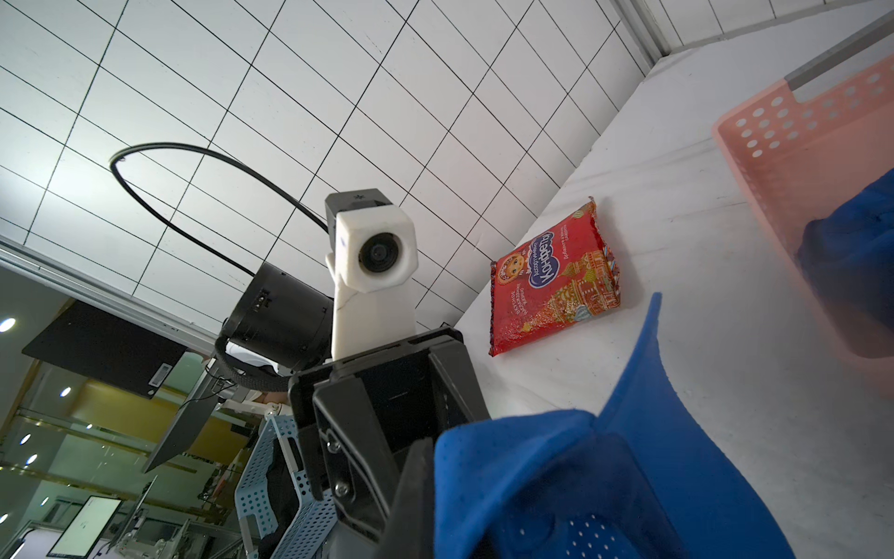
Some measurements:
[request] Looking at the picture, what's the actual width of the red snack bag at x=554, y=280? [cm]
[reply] 22.5 cm
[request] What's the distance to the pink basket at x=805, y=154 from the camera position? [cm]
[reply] 34.5 cm
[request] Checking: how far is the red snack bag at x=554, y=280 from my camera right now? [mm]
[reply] 512 mm
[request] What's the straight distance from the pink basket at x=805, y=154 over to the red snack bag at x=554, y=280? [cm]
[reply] 30.1 cm
